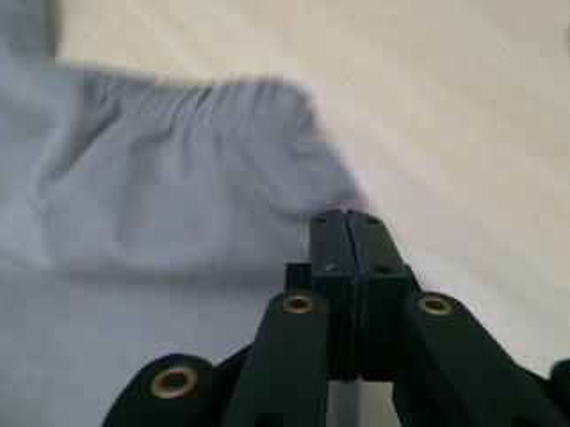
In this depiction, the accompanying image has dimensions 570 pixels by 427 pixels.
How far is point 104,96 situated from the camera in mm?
176

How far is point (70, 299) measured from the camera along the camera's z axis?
0.437 feet

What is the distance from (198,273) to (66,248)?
0.164 feet

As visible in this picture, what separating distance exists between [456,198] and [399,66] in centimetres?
7.0

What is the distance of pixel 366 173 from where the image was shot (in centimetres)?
15.1

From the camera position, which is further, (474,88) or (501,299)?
(474,88)

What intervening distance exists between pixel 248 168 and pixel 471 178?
0.089m

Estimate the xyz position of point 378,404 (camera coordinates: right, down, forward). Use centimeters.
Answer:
(2.4, 5.0, 9.9)

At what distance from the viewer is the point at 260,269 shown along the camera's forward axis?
0.438 ft

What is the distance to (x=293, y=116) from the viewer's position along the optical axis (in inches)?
6.42

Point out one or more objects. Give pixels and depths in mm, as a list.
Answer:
- grey garment (104, 221): 145 mm

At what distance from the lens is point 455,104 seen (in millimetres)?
165

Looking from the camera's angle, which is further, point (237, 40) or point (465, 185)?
point (237, 40)

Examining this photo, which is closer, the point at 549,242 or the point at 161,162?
the point at 549,242

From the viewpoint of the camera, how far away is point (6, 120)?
17.5 cm

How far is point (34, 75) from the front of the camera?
0.180 m

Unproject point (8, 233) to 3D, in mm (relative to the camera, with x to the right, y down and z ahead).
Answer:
(-105, 8, 150)

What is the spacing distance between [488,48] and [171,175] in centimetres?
15.9
